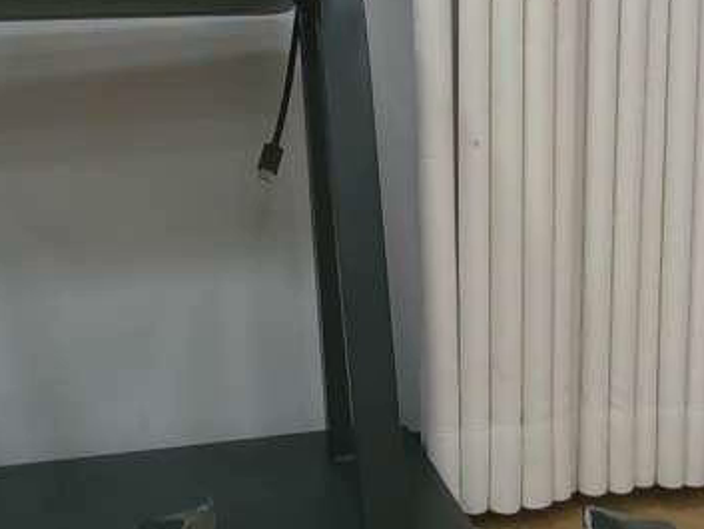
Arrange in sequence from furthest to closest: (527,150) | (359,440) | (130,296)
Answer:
1. (130,296)
2. (527,150)
3. (359,440)

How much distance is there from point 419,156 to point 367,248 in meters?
0.181

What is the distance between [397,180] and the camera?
909mm

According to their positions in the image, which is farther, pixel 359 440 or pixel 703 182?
pixel 703 182

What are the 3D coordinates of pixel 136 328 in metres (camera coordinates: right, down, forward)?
(-0.255, 0.076, 0.923)

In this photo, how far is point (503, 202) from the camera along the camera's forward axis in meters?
0.790

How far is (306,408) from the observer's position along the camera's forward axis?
0.964 meters

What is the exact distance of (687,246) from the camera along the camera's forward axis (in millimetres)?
824

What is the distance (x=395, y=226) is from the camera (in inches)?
36.22

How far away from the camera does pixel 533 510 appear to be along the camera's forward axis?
2.897 ft

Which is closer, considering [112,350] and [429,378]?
[429,378]

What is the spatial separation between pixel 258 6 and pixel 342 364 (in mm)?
374

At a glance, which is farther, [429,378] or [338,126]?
[429,378]

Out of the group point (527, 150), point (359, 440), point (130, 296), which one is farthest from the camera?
point (130, 296)

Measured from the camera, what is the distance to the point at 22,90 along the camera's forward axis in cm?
86.8

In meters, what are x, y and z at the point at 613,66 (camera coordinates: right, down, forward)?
(0.259, -0.195, 0.790)

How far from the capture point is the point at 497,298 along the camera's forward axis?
806 mm

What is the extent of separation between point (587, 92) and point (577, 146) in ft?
0.174

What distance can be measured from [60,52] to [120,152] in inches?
4.67

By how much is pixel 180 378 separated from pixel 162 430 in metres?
0.070

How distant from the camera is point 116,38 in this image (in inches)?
34.32

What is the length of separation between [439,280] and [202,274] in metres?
0.291

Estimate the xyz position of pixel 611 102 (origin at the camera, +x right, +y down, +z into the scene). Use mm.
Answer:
(260, -161, 795)
